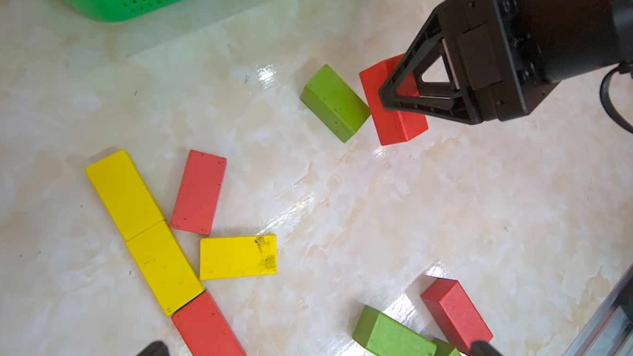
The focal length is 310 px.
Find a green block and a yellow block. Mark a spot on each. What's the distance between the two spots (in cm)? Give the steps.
Green block: at (399, 345), depth ≈ 25.7 cm
Yellow block: at (238, 256), depth ≈ 24.8 cm
Gap across the image ≈ 14.8 cm
Depth gap = 25.7 − 24.8 = 0.9 cm
Total distance = √(gap across the image² + depth gap²) = √(14.8² + 0.9²) = 14.8 cm
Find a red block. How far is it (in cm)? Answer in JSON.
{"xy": [203, 328], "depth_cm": 23.3}
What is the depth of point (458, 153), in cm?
34.1
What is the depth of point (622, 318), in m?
0.363
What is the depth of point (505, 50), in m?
0.154
